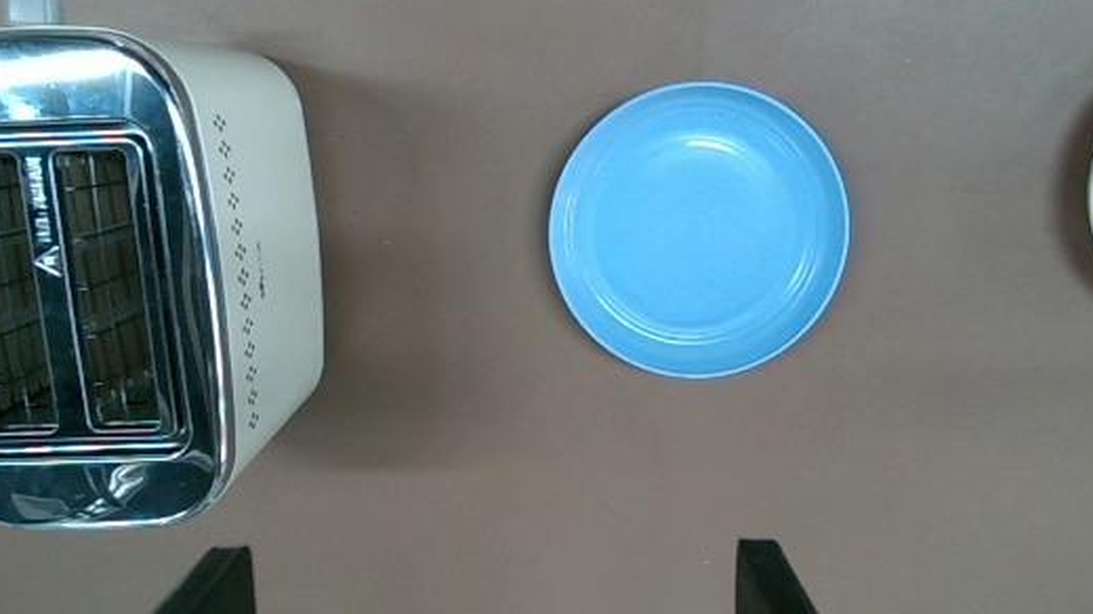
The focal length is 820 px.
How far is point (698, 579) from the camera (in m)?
0.609
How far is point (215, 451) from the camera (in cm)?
40.5
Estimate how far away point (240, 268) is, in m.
0.416
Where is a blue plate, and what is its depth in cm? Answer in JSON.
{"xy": [698, 207], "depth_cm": 55.2}
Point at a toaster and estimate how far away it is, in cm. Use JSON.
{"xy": [99, 190], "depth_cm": 39.7}
